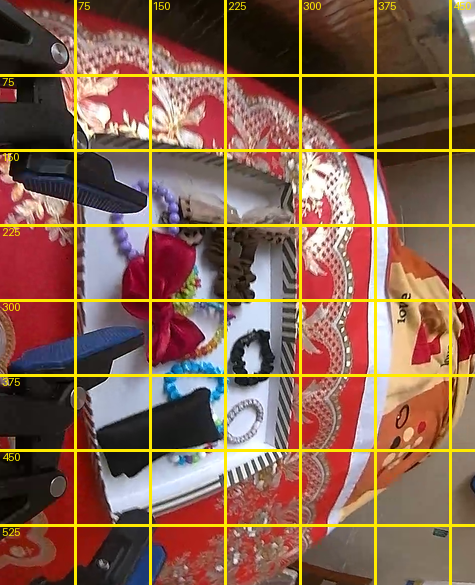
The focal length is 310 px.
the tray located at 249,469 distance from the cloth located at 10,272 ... 31.0 cm
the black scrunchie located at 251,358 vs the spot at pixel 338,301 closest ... The black scrunchie located at 251,358
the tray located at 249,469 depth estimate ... 31.5 cm
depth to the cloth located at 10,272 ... 18.1 cm
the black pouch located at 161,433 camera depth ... 23.7 cm
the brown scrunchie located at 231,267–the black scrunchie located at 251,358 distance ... 11.0 cm
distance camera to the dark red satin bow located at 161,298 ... 22.9 cm
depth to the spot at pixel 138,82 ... 23.8 cm
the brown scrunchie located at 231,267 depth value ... 29.8 cm
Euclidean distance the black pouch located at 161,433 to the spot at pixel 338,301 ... 29.7 cm
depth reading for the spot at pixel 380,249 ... 45.6 cm
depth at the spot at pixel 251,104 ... 33.9 cm
